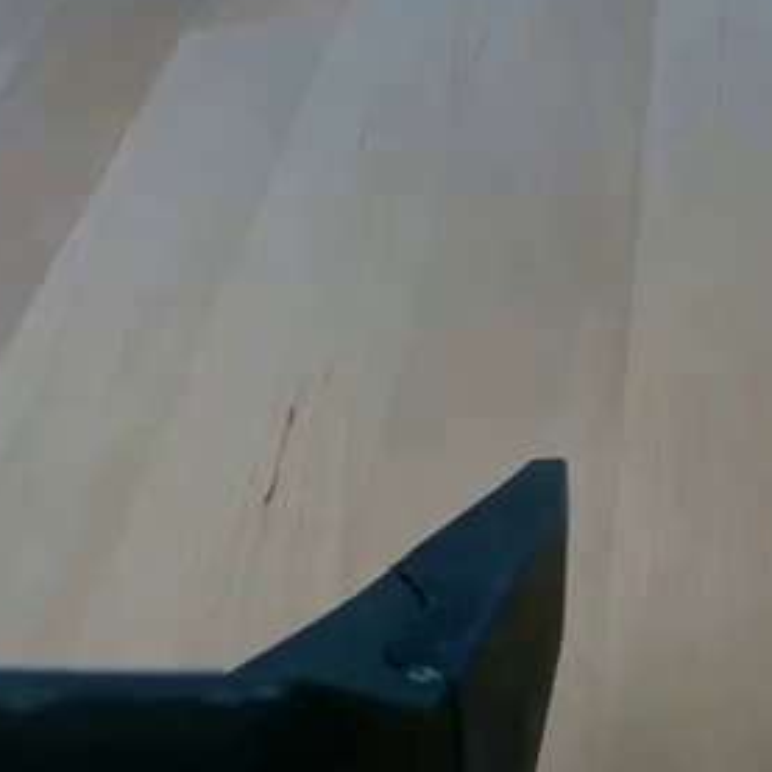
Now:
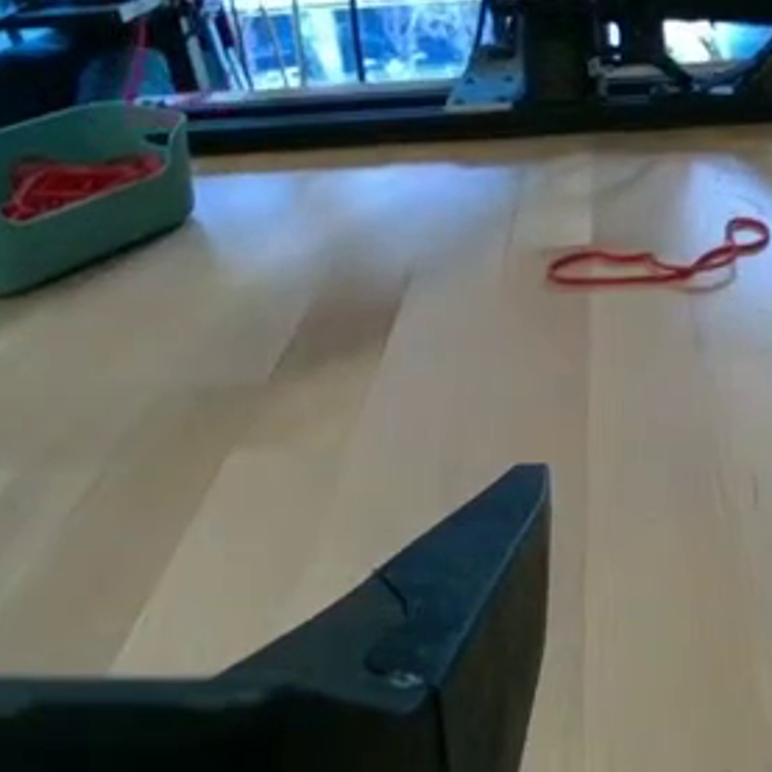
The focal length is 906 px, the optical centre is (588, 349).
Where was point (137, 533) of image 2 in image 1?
[70, 135]
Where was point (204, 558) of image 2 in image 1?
[150, 167]
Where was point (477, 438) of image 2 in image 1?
[509, 12]
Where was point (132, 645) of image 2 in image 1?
[59, 275]
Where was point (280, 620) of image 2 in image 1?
[241, 247]
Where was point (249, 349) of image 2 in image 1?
out of view
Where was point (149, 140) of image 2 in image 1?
out of view
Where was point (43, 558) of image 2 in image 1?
out of view
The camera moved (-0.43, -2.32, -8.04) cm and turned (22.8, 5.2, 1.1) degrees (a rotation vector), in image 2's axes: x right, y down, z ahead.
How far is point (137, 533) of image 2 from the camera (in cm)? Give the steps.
Match in image 1: (70, 135)
Lens distortion: small
With the camera's turn undone = (70, 135) rotated by (-22.8, -5.2, -1.1) degrees = (-39, 511)
Disparity in x = -39 - 137 = -176 px
Pixels from centre = -39 - 588 = -627 px
Depth = (focal length * move right - pixels from centre * move ahead) / disparity = (906 * (-0.43) - (-627) * (-8.04)) / (-176) = (-389.58 - 5041.08) / (-176) = -5430.66 / (-176) = 30.9 cm
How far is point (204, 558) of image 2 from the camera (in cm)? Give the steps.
Match in image 1: (150, 167)
Lens distortion: small
With the camera's turn undone = (150, 167) rotated by (-22.8, -5.2, -1.1) degrees = (42, 542)
Disparity in x = 42 - 204 = -162 px
Pixels from centre = 42 - 588 = -546 px
Depth = (focal length * move right - pixels from centre * move ahead) / disparity = (906 * (-0.43) - (-546) * (-8.04)) / (-162) = (-389.58 - 4389.84) / (-162) = -4779.42 / (-162) = 29.5 cm
